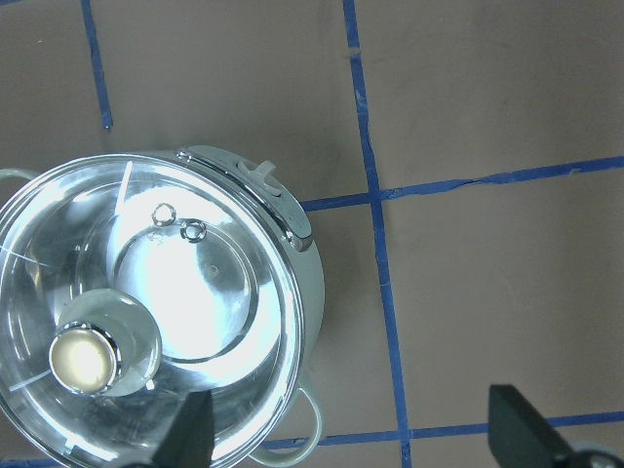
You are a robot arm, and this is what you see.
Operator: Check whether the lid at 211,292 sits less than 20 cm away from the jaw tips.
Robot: no
